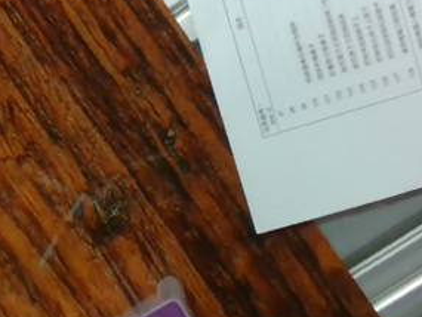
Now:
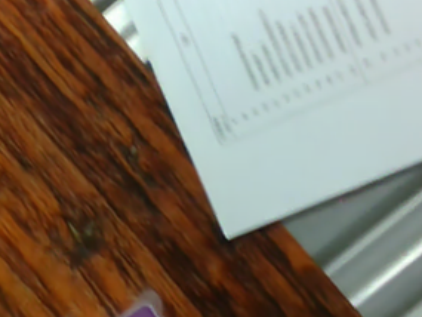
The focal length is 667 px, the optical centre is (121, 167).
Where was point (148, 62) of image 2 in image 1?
[197, 42]
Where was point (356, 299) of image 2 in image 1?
[379, 305]
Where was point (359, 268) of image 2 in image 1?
[386, 275]
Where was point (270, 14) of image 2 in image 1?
[332, 4]
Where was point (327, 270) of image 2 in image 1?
[355, 274]
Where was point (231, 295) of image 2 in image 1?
[255, 291]
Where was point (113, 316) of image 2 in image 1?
[131, 299]
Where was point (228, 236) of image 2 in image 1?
[259, 230]
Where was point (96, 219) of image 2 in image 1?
[124, 200]
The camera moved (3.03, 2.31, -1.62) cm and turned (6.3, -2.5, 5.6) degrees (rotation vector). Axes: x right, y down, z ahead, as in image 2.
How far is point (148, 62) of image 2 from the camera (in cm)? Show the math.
Match in image 1: (197, 42)
Lens distortion: small
With the camera's turn undone = (197, 42) rotated by (-6.3, 2.5, -5.6) degrees = (216, 108)
Disparity in x = 216 - 148 = 68 px
Pixels from centre = 216 - 121 = 95 px
Depth = (focal length · move right - pixels from centre · move ahead) / disparity = (667 · 3.03 - 95 · (-1.62)) / 68 = (2021.01 - (-153.9)) / 68 = 2174.91 / 68 = 32.0 cm
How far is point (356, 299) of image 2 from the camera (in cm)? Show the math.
Match in image 1: (379, 305)
Lens distortion: small
With the camera's turn undone = (379, 305) rotated by (-6.3, 2.5, -5.6) degrees = (437, 358)
Disparity in x = 437 - 356 = 81 px
Pixels from centre = 437 - 121 = 316 px
Depth = (focal length · move right - pixels from centre · move ahead) / disparity = (667 · 3.03 - 316 · (-1.62)) / 81 = (2021.01 - (-511.92)) / 81 = 2532.93 / 81 = 31.3 cm
